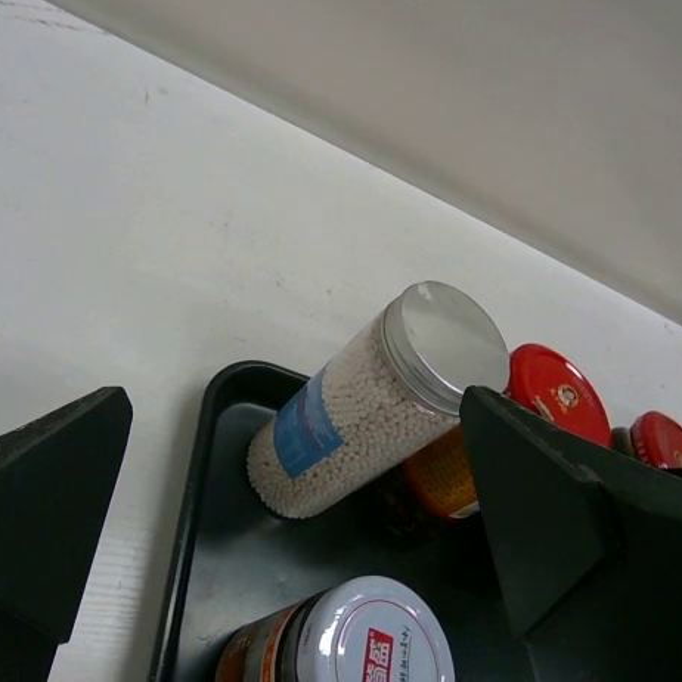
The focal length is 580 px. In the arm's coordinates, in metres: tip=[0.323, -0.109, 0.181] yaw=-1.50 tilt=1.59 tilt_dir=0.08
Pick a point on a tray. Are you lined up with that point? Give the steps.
Tray: at (244, 563)
Spot straight below the gripper: (113, 581)
Error right in the picture ≈ 0.063 m
Error up in the picture ≈ 0.019 m
Picture right, in the arm's axes = (cos(yaw), sin(yaw)) = (cos(-1.50), sin(-1.50)) = (0.071, -0.997)
Picture up, in the arm's axes = (-sin(yaw), cos(yaw)) = (0.997, 0.071)
Move = error right · picture right + error up · picture up = 0.063 · (0.071, -0.997) + 0.019 · (0.997, 0.071) = (0.023, -0.061) m
New position = tip + move = (0.323, -0.109) + (0.023, -0.061) = (0.346, -0.170) m
Length of the move = √(0.023² + (-0.061)²) = 0.065 m
Lined up (within 0.02 m)? 0.065 ≥ 0.02, so no
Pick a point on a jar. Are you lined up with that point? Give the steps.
Jar: at (388, 393)
Spot straight below the gripper: (113, 581)
Error right in the picture ≈ 0.067 m
Error up in the picture ≈ 0.050 m
Picture right, in the arm's axes = (cos(yaw), sin(yaw)) = (cos(-1.50), sin(-1.50)) = (0.071, -0.997)
Picture up, in the arm's axes = (-sin(yaw), cos(yaw)) = (0.997, 0.071)
Move = error right · picture right + error up · picture up = 0.067 · (0.071, -0.997) + 0.050 · (0.997, 0.071) = (0.055, -0.063) m
New position = tip + move = (0.323, -0.109) + (0.055, -0.063) = (0.378, -0.172) m
Length of the move = √(0.055² + (-0.063)²) = 0.084 m
Lined up (within 0.02 m)? 0.084 ≥ 0.02, so no
